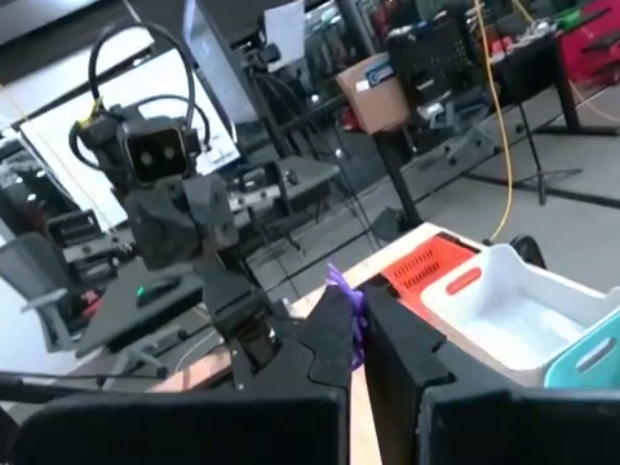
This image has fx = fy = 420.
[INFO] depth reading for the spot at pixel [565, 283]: 46.8 centimetres
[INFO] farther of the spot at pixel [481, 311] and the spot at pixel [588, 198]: The spot at pixel [588, 198]
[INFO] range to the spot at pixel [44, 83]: 296.7 centimetres
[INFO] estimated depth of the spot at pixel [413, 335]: 7.5 centimetres
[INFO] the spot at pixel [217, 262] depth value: 66.0 centimetres
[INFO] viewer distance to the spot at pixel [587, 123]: 296.0 centimetres
